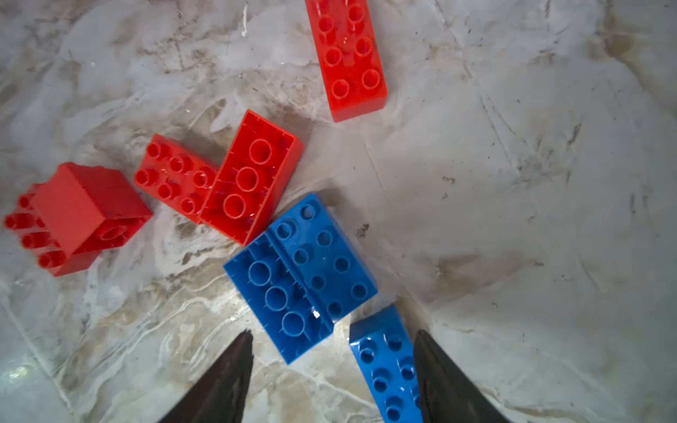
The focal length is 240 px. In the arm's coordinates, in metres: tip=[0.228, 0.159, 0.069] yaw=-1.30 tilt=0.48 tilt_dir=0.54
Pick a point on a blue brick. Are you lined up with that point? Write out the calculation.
Blue brick: at (330, 269)
Spot straight below the gripper: (340, 305)
Error right in the picture ~ -0.006 m
Error up in the picture ~ 0.019 m
Picture right, in the arm's axes = (cos(yaw), sin(yaw)) = (cos(-1.30), sin(-1.30)) = (0.267, -0.964)
Picture up, in the arm's axes = (-sin(yaw), cos(yaw)) = (0.964, 0.267)
Move = error right * picture right + error up * picture up = -0.006 * (0.267, -0.964) + 0.019 * (0.964, 0.267) = (0.017, 0.011) m
Target = tip + move = (0.228, 0.159) + (0.017, 0.011) = (0.245, 0.170) m
Distance to move = sqrt(0.017**2 + 0.011**2) = 0.02025 m
Lined up (within 0.02 m)? 0.02025 >= 0.02, so no
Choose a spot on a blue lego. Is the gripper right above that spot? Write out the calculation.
Blue lego: at (382, 347)
Spot straight below the gripper: (340, 305)
Error right in the picture ~ 0.023 m
Error up in the picture ~ -0.022 m
Picture right, in the arm's axes = (cos(yaw), sin(yaw)) = (cos(-1.30), sin(-1.30)) = (0.267, -0.964)
Picture up, in the arm's axes = (-sin(yaw), cos(yaw)) = (0.964, 0.267)
Move = error right * picture right + error up * picture up = 0.023 * (0.267, -0.964) + (-0.022) * (0.964, 0.267) = (-0.015, -0.028) m
Target = tip + move = (0.228, 0.159) + (-0.015, -0.028) = (0.213, 0.131) m
Distance to move = sqrt((-0.015)**2 + (-0.028)**2) = 0.032 m
Lined up (within 0.02 m)? 0.032 >= 0.02, so no
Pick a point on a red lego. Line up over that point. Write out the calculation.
Red lego: at (342, 27)
Spot straight below the gripper: (340, 305)
Error right in the picture ~ 0.002 m
Error up in the picture ~ 0.142 m
Picture right, in the arm's axes = (cos(yaw), sin(yaw)) = (cos(-1.30), sin(-1.30)) = (0.267, -0.964)
Picture up, in the arm's axes = (-sin(yaw), cos(yaw)) = (0.964, 0.267)
Move = error right * picture right + error up * picture up = 0.002 * (0.267, -0.964) + 0.142 * (0.964, 0.267) = (0.137, 0.036) m
Target = tip + move = (0.228, 0.159) + (0.137, 0.036) = (0.365, 0.195) m
Distance to move = sqrt(0.137**2 + 0.036**2) = 0.142 m
Lined up before the move (within 0.02 m)? 0.142 >= 0.02, so no
